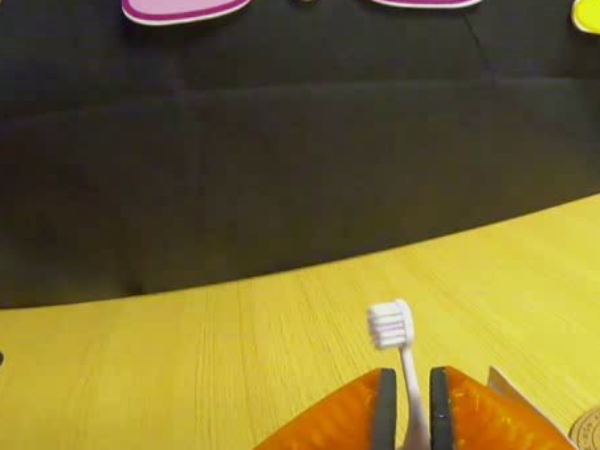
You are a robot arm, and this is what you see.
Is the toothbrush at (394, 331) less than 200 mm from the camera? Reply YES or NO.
YES

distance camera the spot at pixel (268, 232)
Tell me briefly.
That's 461 mm.

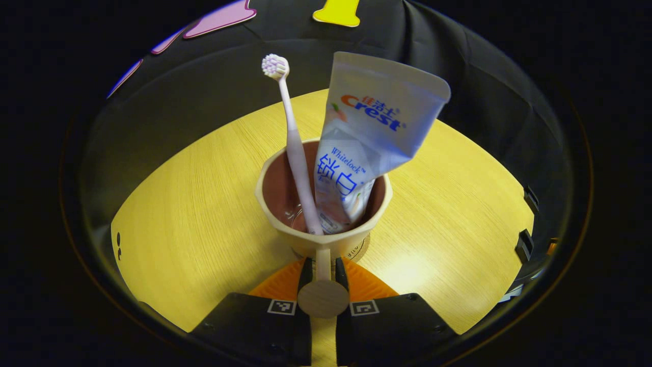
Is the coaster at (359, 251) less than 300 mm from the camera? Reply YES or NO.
YES

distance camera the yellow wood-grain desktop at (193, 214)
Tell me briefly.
That's 182 mm.

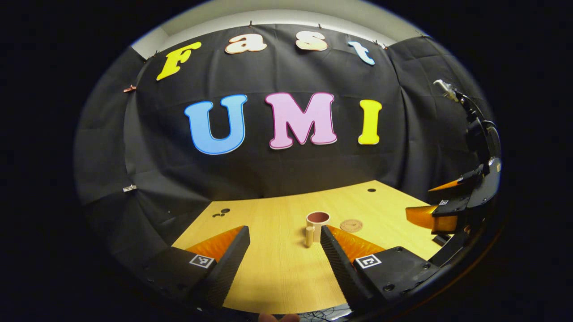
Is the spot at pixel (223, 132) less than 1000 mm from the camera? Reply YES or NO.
YES

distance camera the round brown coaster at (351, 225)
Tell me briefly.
That's 472 mm.

